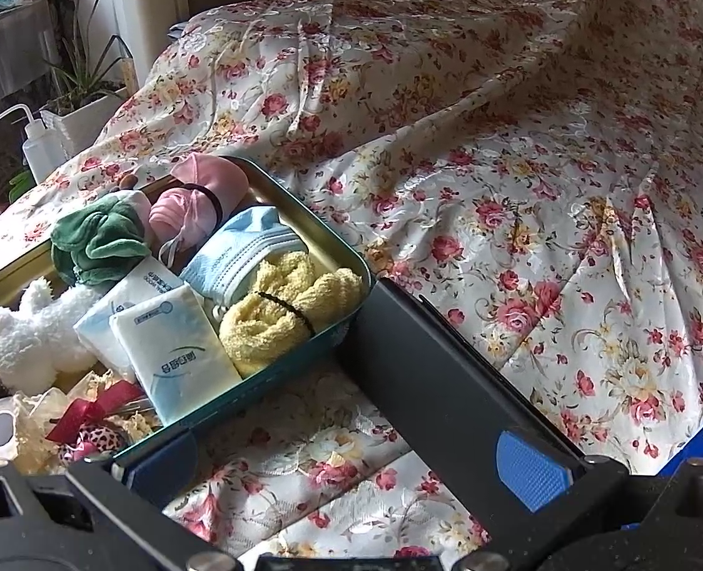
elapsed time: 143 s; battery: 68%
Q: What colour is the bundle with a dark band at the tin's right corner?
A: It is yellow.
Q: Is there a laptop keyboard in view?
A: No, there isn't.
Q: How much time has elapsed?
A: 143 s
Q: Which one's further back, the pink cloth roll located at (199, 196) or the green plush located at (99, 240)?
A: the pink cloth roll
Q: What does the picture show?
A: A gripper is over a floral-covered surface with a dark flat object and an open tin holding rolled cloths, soft toys, tissue packs and a face mask.
